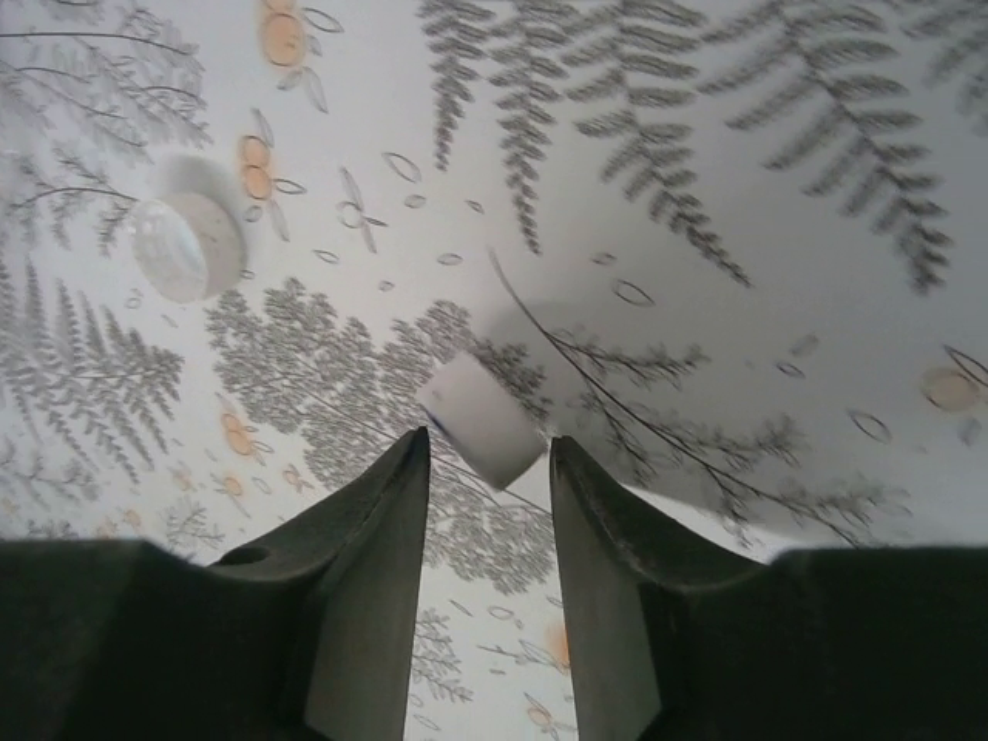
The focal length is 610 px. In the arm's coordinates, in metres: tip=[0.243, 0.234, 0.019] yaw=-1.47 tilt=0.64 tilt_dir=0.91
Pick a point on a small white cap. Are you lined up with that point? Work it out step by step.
Small white cap: at (482, 419)
Where the gripper would land if lowered straight down: (489, 446)
Error right in the image ≈ 0.001 m
Error up in the image ≈ 0.010 m
Image right, in the arm's axes = (cos(yaw), sin(yaw)) = (cos(-1.47), sin(-1.47)) = (0.101, -0.995)
Image up, in the arm's axes = (-sin(yaw), cos(yaw)) = (0.995, 0.101)
Move = error right × image right + error up × image up = 0.001 × (0.101, -0.995) + 0.010 × (0.995, 0.101) = (0.010, 0.000) m
Target = tip + move = (0.243, 0.234) + (0.010, 0.000) = (0.253, 0.234) m
Length of the move = √(0.010² + 0.000²) = 0.010 m
Lined up (within 0.02 m)? 0.010 < 0.02, so yes
